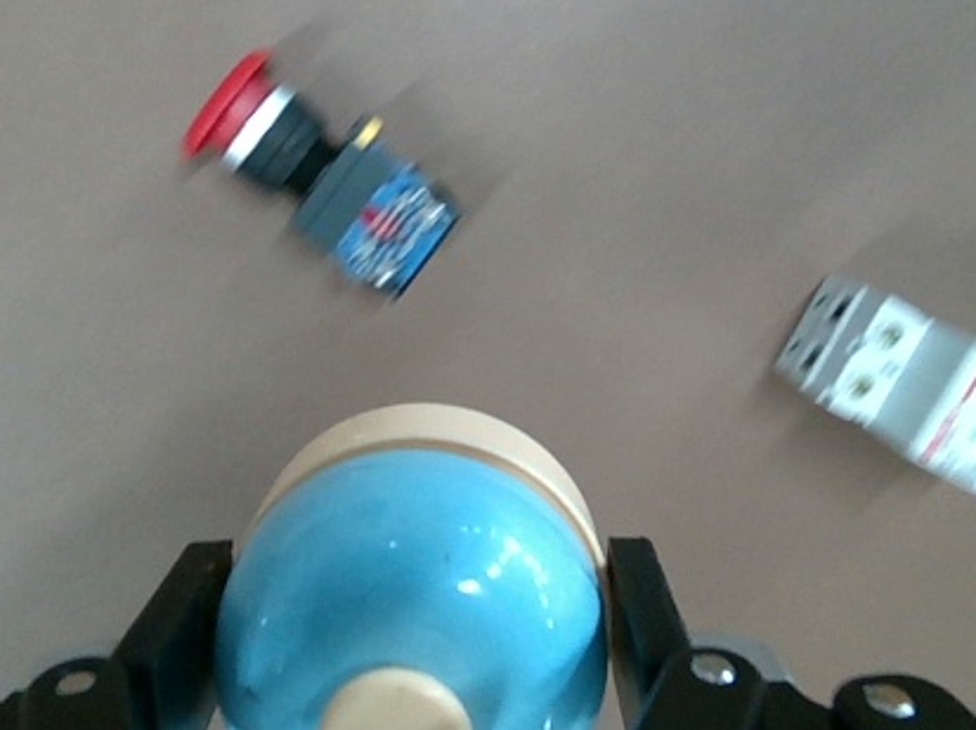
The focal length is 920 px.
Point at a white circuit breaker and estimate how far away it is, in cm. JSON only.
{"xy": [939, 402], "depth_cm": 25.4}
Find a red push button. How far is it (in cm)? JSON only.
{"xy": [320, 171], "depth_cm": 26.8}
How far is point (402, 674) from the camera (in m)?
0.11
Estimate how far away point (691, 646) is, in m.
0.12
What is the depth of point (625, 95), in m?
0.29
